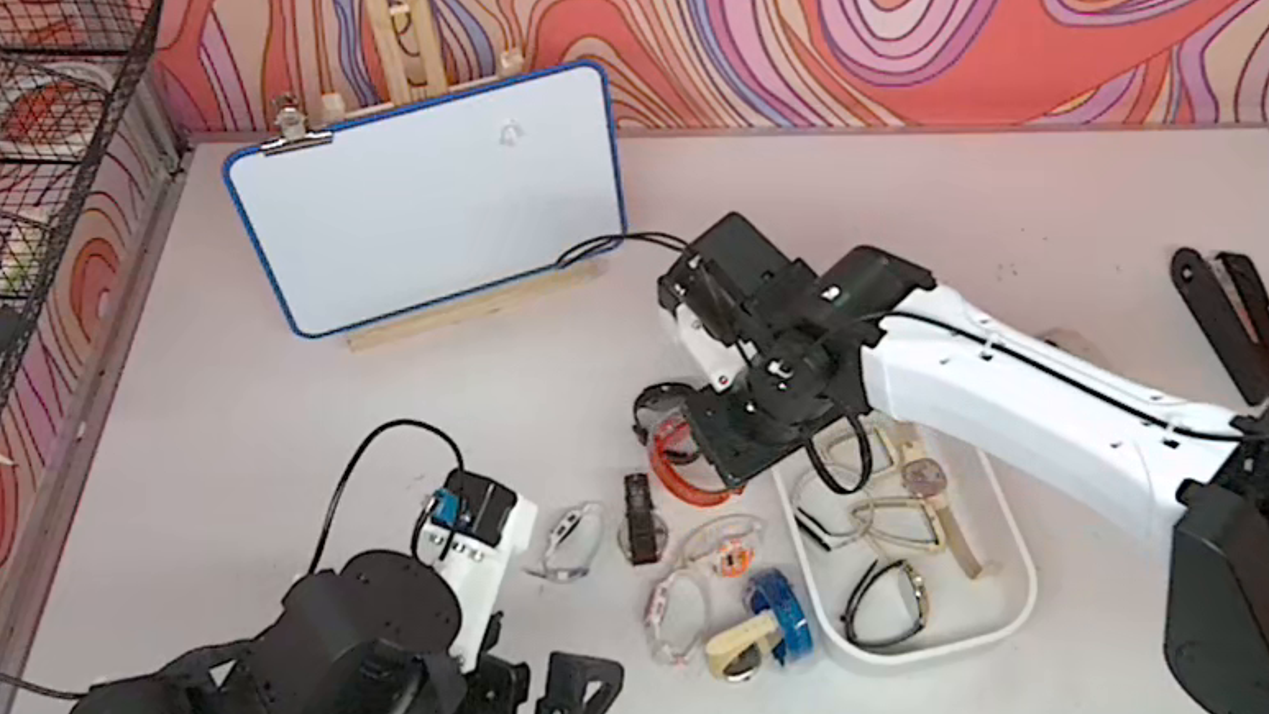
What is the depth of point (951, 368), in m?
0.59
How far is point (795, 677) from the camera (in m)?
0.86
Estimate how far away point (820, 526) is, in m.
0.94
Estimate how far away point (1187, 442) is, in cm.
52.7
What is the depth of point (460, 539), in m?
0.60
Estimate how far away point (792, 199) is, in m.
1.26
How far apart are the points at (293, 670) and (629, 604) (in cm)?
45.5
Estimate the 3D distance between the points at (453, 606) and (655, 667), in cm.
39.7
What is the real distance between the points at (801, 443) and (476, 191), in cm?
31.5
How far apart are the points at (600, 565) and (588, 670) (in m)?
0.33
